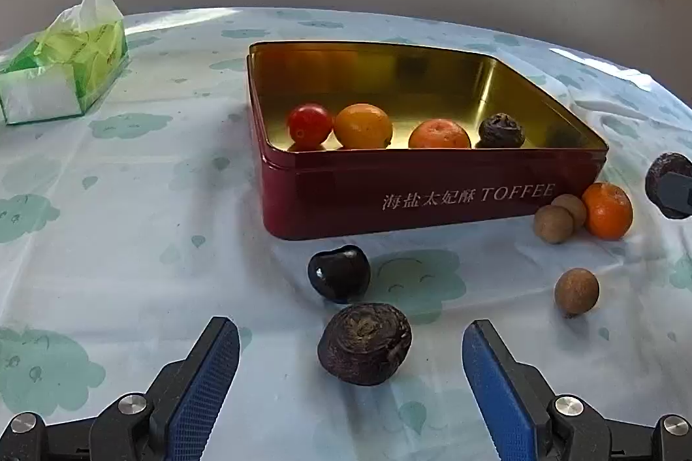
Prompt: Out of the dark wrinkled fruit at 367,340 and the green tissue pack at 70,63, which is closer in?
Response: The dark wrinkled fruit, by the look of it.

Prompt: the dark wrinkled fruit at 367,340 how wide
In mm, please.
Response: I'd put it at 32 millimetres.

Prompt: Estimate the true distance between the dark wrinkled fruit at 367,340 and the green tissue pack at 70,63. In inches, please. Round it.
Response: Just about 12 inches.

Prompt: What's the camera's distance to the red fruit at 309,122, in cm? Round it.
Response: Depth: 26 centimetres.

